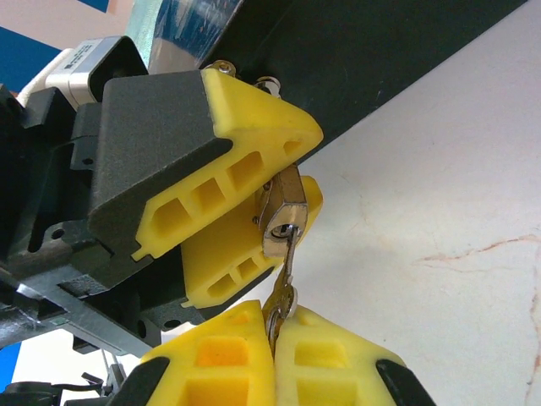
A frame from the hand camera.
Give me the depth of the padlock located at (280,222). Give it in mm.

103

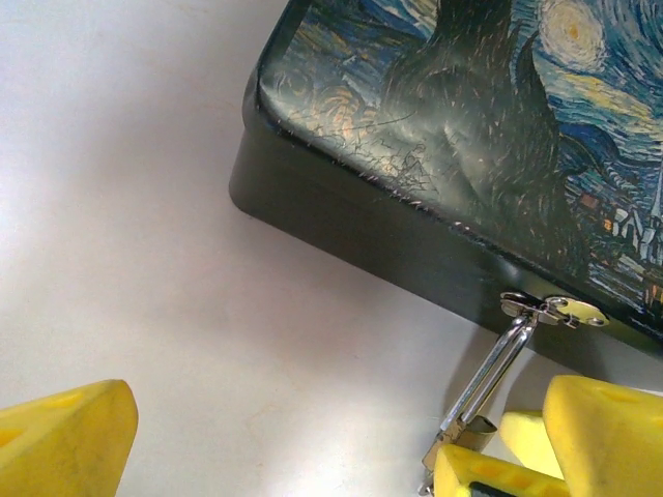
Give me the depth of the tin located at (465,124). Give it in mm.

120

